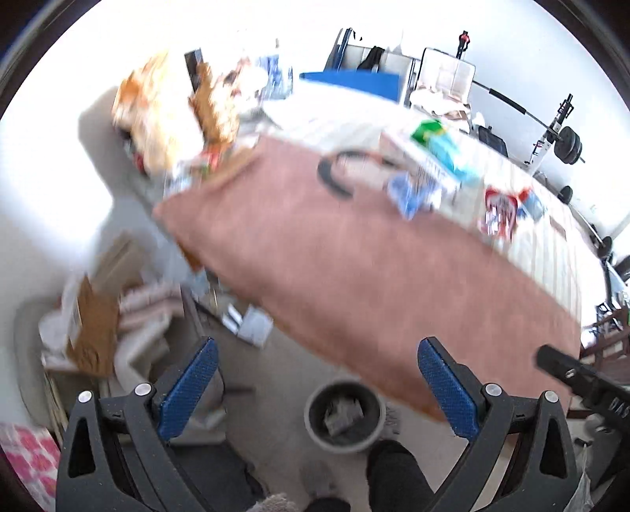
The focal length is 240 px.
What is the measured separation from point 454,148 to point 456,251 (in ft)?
0.919

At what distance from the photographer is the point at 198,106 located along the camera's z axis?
0.412m

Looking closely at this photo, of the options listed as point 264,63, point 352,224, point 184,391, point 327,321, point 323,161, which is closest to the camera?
point 184,391

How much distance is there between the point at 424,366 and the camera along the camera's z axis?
0.098 m

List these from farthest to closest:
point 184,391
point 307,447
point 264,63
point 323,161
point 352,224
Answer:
1. point 307,447
2. point 264,63
3. point 323,161
4. point 352,224
5. point 184,391

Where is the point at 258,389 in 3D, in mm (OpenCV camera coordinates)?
(-239, 501, 881)

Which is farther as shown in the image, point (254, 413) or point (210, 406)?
point (254, 413)

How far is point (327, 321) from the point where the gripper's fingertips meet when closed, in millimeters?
184

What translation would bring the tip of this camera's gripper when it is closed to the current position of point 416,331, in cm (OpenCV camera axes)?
(13.2, 5.0, 16.4)

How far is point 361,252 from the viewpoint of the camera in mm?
351

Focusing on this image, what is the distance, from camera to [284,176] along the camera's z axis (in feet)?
1.420

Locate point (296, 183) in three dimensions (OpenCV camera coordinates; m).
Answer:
(-0.037, -0.153, 0.423)

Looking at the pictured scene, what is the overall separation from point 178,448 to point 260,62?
127.1cm

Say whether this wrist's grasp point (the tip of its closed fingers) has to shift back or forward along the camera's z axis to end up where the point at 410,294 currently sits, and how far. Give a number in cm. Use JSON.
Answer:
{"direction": "forward", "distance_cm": 18.8}

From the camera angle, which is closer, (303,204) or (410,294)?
(410,294)

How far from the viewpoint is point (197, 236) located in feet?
1.241

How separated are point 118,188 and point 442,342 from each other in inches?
32.82

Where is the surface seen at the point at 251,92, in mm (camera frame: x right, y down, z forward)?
(-199, -530, 573)

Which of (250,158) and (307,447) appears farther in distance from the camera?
(307,447)

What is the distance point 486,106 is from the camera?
4.891 ft

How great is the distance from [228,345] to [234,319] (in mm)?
131

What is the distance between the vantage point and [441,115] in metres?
1.206

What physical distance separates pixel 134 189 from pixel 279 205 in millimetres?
519

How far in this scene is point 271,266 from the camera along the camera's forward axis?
0.342 meters

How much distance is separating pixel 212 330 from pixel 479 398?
1.105 meters

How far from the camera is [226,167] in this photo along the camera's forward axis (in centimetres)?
44.6

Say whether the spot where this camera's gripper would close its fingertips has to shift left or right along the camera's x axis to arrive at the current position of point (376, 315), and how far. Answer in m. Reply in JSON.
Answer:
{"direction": "right", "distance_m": 0.078}
